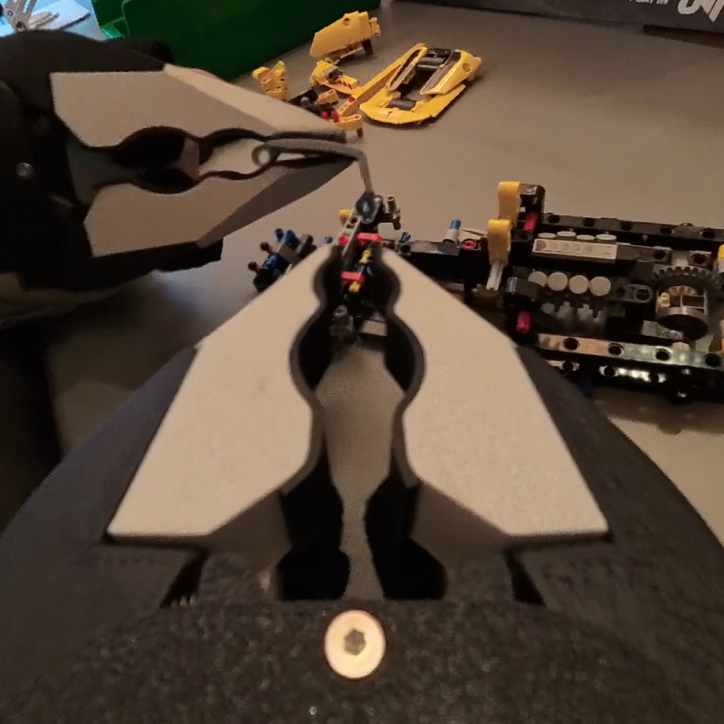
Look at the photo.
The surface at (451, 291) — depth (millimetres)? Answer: Approximately 246 mm.
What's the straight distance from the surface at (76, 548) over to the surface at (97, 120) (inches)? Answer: Approximately 6.1 in.
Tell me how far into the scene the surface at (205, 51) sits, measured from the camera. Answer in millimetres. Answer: Approximately 460 mm.
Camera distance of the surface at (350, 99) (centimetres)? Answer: Approximately 39.2 cm.
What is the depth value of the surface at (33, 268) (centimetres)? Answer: Approximately 18.5 cm.
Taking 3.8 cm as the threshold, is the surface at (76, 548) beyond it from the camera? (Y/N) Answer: Y.
